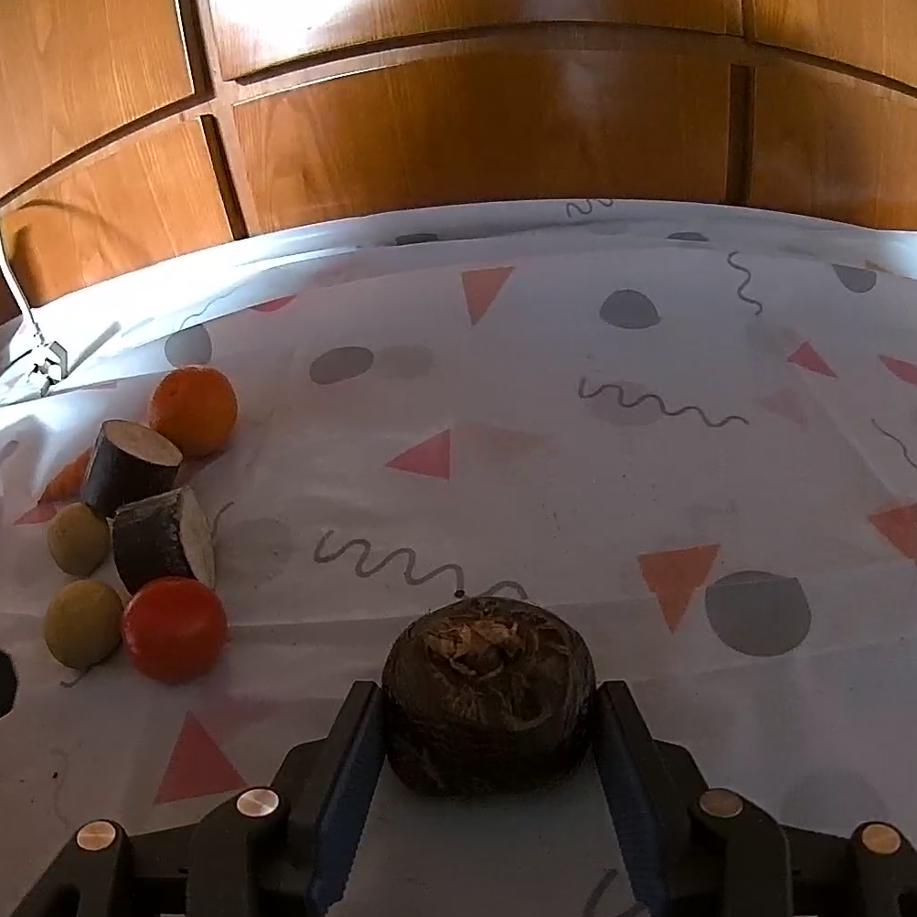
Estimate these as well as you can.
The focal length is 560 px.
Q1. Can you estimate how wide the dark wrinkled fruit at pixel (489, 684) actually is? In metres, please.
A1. Around 0.042 m, I'd say.

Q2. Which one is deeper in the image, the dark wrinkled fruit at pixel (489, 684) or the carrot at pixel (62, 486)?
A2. I think the carrot.

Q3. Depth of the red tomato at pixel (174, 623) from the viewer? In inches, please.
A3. Roughly 5.0 in from the viewpoint.

